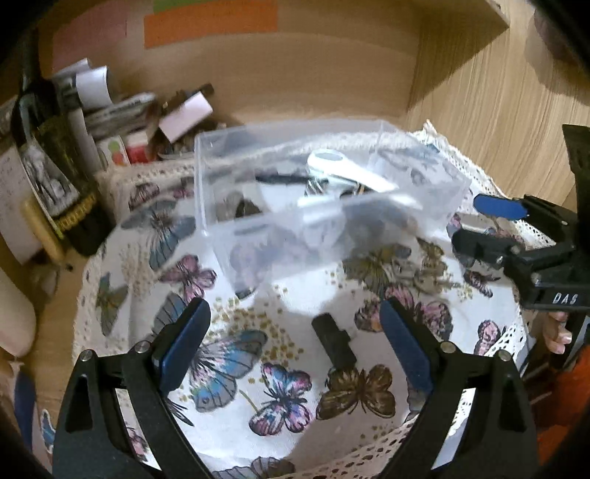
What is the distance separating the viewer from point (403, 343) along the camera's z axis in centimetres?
8.0

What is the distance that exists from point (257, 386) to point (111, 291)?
0.158 metres

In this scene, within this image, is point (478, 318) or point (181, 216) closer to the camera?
point (478, 318)

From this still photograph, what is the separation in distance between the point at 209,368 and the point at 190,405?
0.104ft

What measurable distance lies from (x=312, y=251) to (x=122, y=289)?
17.5cm

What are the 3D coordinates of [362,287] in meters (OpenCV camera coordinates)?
(0.056, 0.040, 0.179)

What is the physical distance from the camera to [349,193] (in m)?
0.243

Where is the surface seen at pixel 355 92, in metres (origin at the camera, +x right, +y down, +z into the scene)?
(0.119, -0.287, 0.369)

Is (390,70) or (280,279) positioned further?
(390,70)

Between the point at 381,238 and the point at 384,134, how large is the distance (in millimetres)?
179

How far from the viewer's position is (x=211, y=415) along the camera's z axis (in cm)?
10.4

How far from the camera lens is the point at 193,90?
0.272 metres

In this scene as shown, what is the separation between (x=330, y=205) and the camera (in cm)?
13.5

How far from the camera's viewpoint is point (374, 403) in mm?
114

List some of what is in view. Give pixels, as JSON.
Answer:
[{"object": "dark wine bottle", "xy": [55, 177]}, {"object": "clear plastic box", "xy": [236, 243]}]

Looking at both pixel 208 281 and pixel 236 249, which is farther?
pixel 208 281

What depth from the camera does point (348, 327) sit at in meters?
0.155

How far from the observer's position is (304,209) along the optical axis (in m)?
0.129
